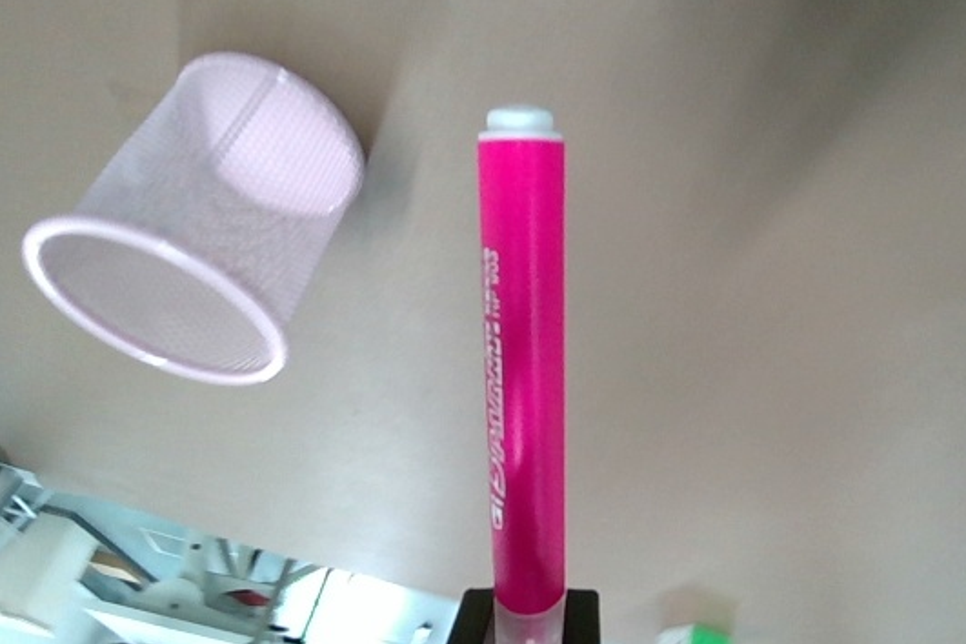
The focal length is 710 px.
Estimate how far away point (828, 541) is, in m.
0.53
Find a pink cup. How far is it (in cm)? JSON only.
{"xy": [201, 221], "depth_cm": 23.3}
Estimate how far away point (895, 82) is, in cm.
22.4
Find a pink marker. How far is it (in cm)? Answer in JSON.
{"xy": [526, 377], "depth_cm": 11.3}
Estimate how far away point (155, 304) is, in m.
0.29
